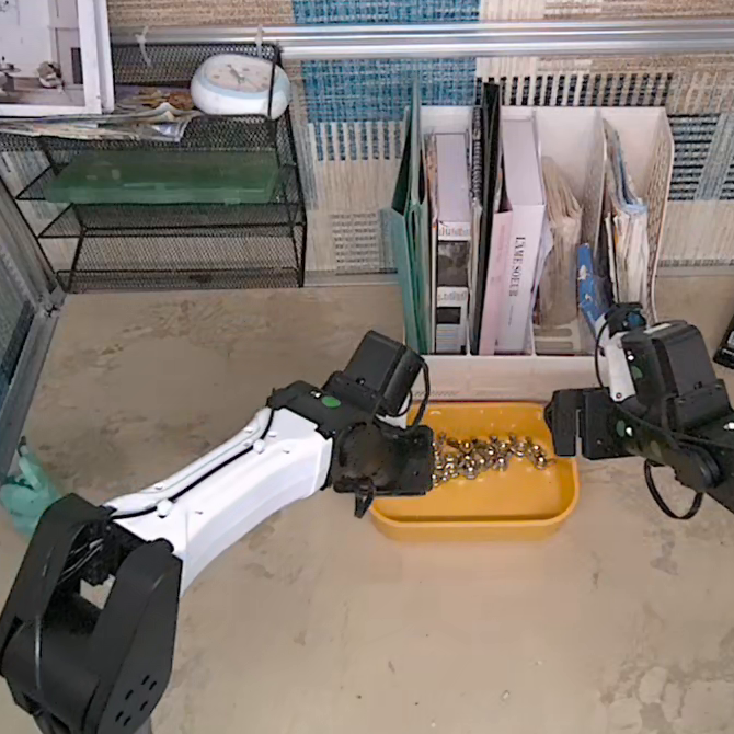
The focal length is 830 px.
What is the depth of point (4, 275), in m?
1.173
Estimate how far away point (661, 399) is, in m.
0.675
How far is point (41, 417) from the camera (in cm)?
108.4
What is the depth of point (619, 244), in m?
0.966
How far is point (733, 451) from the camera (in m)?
0.606
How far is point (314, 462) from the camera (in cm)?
63.1
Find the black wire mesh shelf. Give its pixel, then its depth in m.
(164, 191), 0.955 m
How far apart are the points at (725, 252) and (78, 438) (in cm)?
95.8
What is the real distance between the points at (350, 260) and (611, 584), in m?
0.601
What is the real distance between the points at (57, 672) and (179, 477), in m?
0.135
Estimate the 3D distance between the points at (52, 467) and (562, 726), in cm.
67.5
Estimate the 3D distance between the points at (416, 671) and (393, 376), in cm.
34.2
